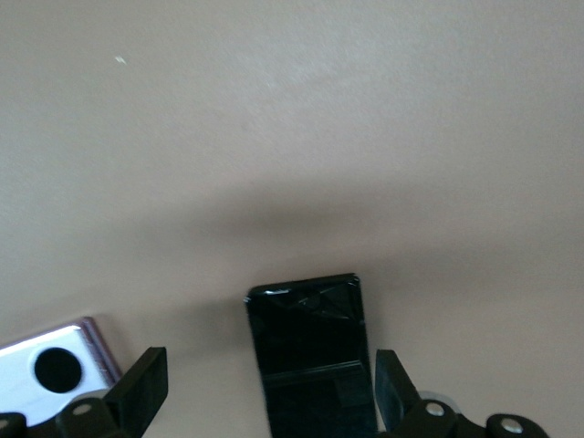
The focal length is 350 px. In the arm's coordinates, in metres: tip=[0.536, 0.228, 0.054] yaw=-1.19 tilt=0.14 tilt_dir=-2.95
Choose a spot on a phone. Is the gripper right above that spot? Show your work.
Phone: pixel (307, 323)
Where the gripper would land: (280, 306)
Error right in the image ≈ 0.017 m
Error up in the image ≈ -0.011 m
Image right, in the arm's axes = (cos(yaw), sin(yaw)) = (cos(-1.19), sin(-1.19)) = (0.372, -0.928)
Image up, in the arm's axes = (-sin(yaw), cos(yaw)) = (0.928, 0.372)
Move = error right × image right + error up × image up = 0.017 × (0.372, -0.928) + (-0.011) × (0.928, 0.372) = (-0.004, -0.020) m
Goal = tip + move = (0.536, 0.228) + (-0.004, -0.020) = (0.532, 0.208) m
Distance to move = √((-0.004)² + (-0.020)²) = 0.02040 m
Lined up (within 0.02 m)? 0.02040 ≥ 0.02, so no
